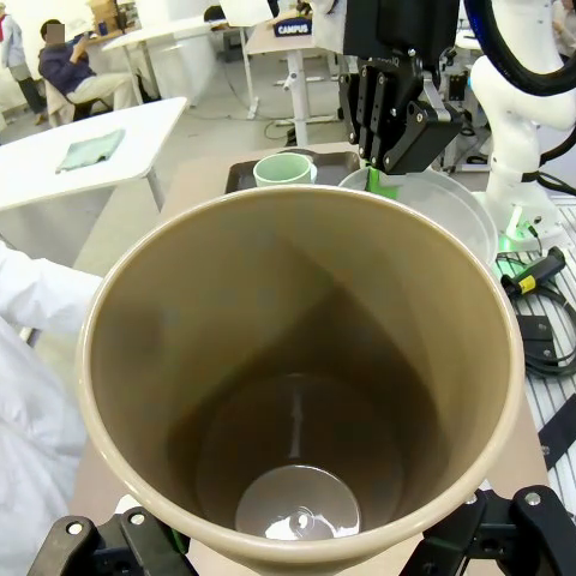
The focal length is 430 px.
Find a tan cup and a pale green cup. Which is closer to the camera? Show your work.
Tan cup: pixel (293, 327), depth ≈ 15.3 cm
Pale green cup: pixel (280, 168), depth ≈ 63.7 cm
Depths: 15.3 < 63.7
Closer: tan cup
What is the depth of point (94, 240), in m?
2.598
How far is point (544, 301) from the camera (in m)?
0.792
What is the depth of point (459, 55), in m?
2.043
